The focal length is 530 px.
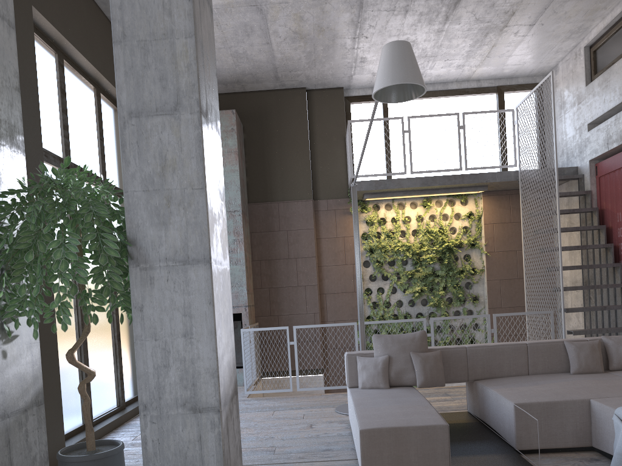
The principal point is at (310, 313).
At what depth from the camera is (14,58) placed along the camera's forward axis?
120 inches

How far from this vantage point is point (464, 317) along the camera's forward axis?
7.53 m

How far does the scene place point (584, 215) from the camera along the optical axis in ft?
27.9

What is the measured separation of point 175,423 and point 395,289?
773 cm

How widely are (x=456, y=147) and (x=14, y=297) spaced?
860 centimetres

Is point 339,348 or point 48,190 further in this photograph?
point 339,348

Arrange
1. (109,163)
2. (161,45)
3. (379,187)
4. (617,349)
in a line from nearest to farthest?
1. (161,45)
2. (617,349)
3. (109,163)
4. (379,187)

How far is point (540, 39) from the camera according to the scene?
8.14 m

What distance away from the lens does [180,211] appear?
258cm

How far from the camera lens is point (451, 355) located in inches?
216

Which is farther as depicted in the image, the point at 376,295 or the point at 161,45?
the point at 376,295

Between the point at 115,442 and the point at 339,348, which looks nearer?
the point at 115,442

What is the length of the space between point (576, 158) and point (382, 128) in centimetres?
328

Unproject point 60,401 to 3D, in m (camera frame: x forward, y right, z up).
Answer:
(5.01, -2.36, -0.84)

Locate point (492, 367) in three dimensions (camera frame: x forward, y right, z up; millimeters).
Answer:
(5472, 1869, -558)

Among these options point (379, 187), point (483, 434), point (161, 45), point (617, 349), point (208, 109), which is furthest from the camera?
point (379, 187)

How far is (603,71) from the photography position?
7.83 meters

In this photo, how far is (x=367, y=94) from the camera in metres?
9.65

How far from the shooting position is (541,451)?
14.3 ft

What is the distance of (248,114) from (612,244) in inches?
247

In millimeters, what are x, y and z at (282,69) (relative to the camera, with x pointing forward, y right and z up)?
(8655, -459, 3964)

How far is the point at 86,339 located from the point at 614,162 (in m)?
7.56

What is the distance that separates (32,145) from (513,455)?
4.92m
